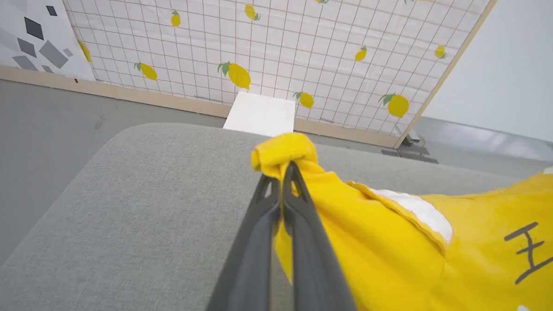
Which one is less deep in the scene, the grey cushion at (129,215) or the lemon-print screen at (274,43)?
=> The grey cushion is closer.
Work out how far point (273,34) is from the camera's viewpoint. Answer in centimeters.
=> Approximately 71.4 centimeters.
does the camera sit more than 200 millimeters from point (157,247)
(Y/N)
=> Y
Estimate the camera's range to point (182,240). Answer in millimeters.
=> The camera is 250 millimeters from point (182,240).
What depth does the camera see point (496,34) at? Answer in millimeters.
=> It's 804 millimeters away.
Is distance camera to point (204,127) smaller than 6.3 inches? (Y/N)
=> N
